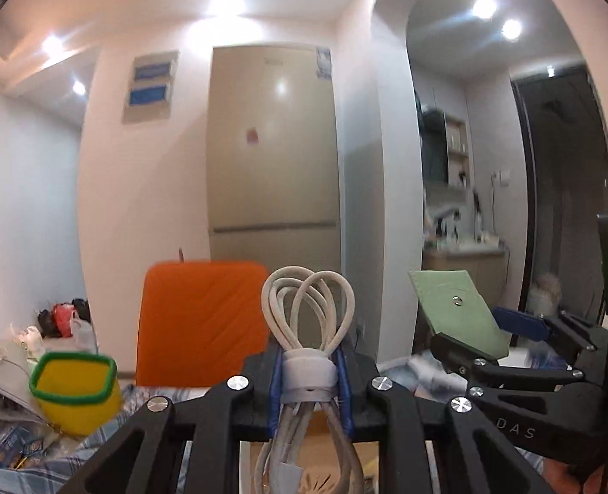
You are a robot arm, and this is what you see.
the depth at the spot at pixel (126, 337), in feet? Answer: The spot at pixel (126, 337) sits about 4.4 feet away.
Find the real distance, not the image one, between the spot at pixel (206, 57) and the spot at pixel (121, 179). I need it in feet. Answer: About 3.0 feet.
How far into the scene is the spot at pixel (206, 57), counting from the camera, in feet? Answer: Somewhere near 4.2 feet.
